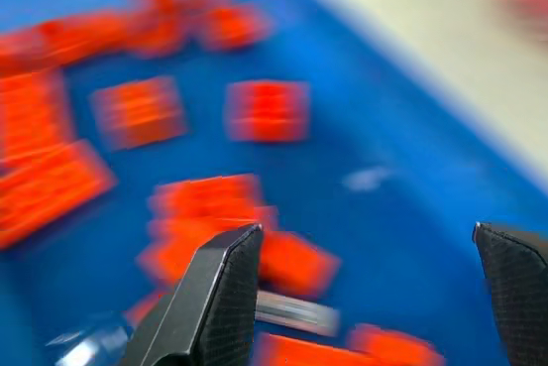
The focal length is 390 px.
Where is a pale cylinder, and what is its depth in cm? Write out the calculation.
Pixel: (295, 313)
Endpoints: (293, 328), (300, 300)
Size in the image = √((300 − 293)² + (328 − 300)²) = 29 px
Real size ≈ 1.2 cm
Distance from the camera = focal length × real size / size in the image = 390 × 1.2 / 29 = 16.1 cm
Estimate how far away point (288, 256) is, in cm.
17.4
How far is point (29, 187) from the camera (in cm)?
18.2
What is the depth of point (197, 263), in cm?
7.5
